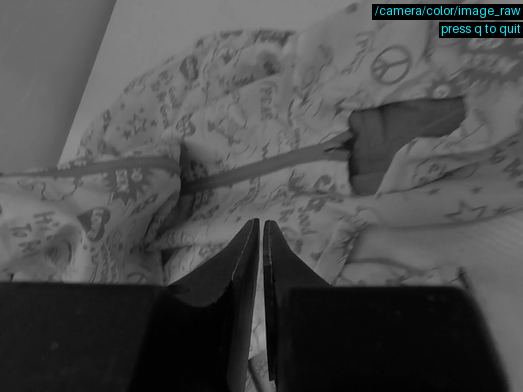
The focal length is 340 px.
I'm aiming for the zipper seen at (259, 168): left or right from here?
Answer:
Easy: left.
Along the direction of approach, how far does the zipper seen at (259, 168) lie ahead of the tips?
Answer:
5.4in more.
